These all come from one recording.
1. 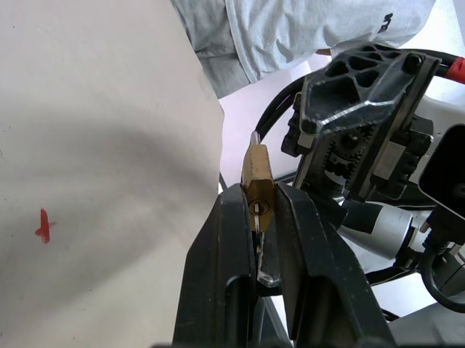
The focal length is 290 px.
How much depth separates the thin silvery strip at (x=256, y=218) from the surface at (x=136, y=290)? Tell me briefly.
That's about 6.5 cm.
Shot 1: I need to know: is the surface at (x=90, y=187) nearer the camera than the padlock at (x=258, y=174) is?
No
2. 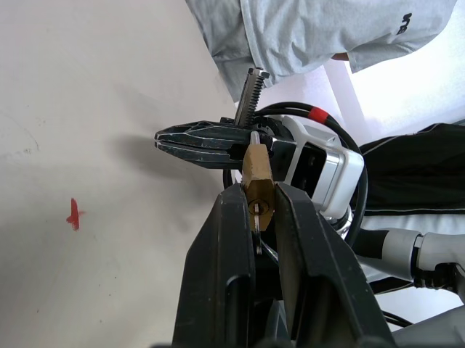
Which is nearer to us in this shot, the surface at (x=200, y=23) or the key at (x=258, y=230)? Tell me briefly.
The key at (x=258, y=230) sits closer.
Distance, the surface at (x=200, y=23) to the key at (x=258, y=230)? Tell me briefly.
I get 63.3 cm.
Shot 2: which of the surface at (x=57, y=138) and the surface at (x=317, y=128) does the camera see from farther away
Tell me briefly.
The surface at (x=317, y=128), I'd say.
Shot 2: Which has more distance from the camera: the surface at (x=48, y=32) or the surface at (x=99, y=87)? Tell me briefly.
The surface at (x=99, y=87) is the more distant one.
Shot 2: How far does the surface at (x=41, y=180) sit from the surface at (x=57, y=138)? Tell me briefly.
2.8 cm
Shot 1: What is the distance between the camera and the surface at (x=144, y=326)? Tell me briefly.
Looks like 16.3 cm.
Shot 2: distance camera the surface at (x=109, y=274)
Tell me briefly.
Somewhere near 14.7 cm.
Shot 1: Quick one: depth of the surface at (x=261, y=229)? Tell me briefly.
Around 10.4 cm.
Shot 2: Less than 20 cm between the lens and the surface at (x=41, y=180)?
Yes
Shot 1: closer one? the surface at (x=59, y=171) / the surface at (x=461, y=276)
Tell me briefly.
That's the surface at (x=59, y=171).
